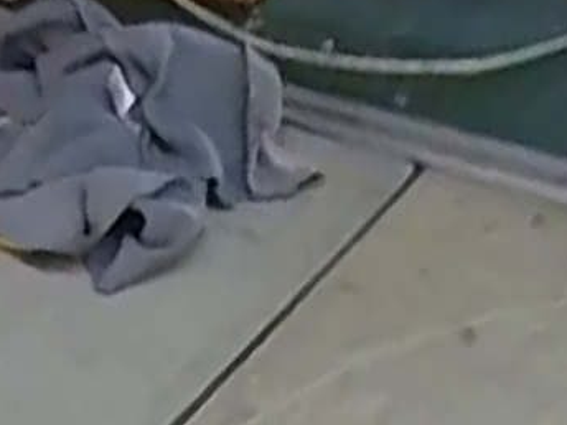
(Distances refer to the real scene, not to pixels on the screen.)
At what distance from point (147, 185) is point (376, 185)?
0.510ft

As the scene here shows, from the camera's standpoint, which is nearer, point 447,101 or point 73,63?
point 73,63

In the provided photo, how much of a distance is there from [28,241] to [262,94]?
193 mm

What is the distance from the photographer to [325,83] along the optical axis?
0.90 meters

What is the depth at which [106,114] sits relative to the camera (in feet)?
2.58

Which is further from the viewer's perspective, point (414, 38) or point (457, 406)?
point (414, 38)

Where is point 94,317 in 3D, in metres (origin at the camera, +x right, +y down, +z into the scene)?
(-0.104, 0.058, 0.698)

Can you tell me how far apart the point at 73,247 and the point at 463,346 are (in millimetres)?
225

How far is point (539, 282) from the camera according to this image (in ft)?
2.39

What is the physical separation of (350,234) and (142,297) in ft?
0.44

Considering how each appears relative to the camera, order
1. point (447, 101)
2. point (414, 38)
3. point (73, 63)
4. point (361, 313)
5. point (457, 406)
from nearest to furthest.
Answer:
point (457, 406) → point (361, 313) → point (73, 63) → point (447, 101) → point (414, 38)

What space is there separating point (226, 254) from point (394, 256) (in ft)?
0.32

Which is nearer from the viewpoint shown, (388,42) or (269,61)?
(269,61)

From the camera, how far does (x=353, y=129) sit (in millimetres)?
857

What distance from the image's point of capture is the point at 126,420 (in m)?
0.62

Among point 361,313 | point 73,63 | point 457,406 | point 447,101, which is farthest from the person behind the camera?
point 447,101

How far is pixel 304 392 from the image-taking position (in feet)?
2.11

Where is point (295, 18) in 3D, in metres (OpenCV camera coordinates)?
(0.009, -0.152, 1.024)

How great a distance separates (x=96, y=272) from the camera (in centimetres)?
72.0

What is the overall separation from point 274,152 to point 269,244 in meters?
0.08

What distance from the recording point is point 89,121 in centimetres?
78.2

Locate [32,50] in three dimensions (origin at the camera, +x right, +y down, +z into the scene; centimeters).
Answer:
(-17.0, -11.0, 86.1)

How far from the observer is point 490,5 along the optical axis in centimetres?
105.7
